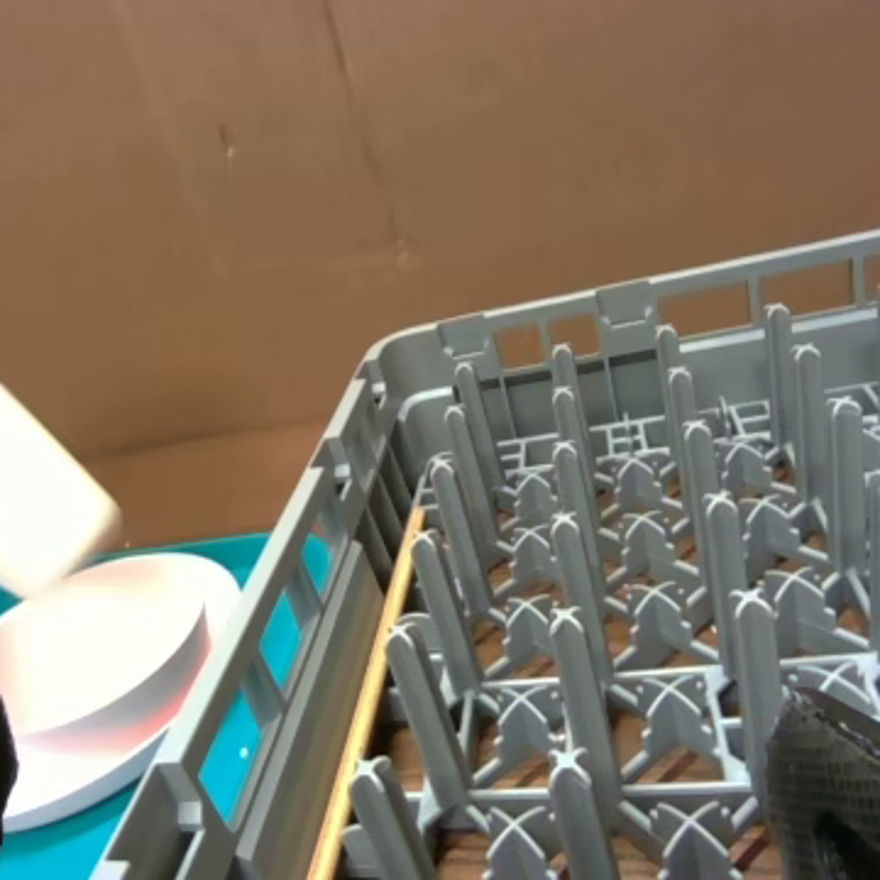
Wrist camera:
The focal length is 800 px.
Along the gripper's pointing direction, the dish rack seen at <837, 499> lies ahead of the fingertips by 212 millimeters.
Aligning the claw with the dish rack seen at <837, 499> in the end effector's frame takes 182 millimeters right and 86 millimeters down.
